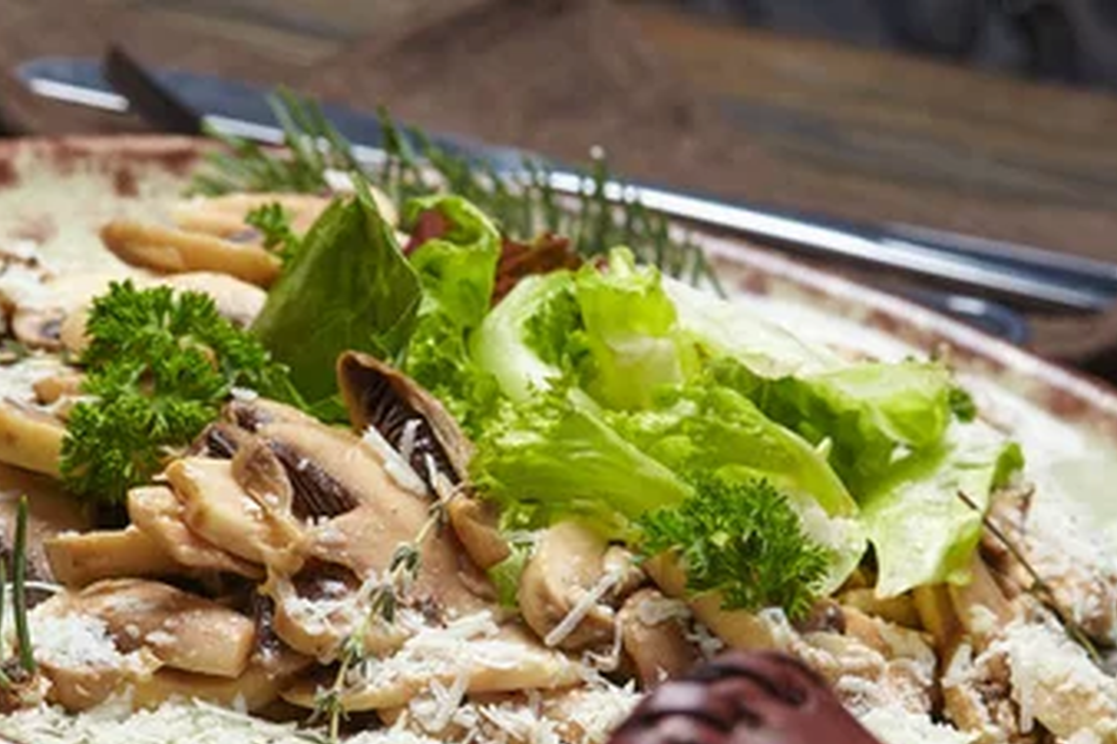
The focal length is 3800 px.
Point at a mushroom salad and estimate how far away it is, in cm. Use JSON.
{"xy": [484, 524], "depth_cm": 53.8}
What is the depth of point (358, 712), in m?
0.519
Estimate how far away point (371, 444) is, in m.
0.544
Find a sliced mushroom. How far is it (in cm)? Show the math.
Location: (461, 672)
Opposite edges: (292, 696), (573, 659)
Apparent size = √((573 - 292)² + (696 - 659)²) = 283 px
True size ≈ 3.8 cm
Depth = focal length · true size / apparent size = 3800 · 3.8 / 283 = 51.0 cm
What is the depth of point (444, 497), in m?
0.539
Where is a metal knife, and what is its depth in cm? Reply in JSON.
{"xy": [682, 206], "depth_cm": 76.2}
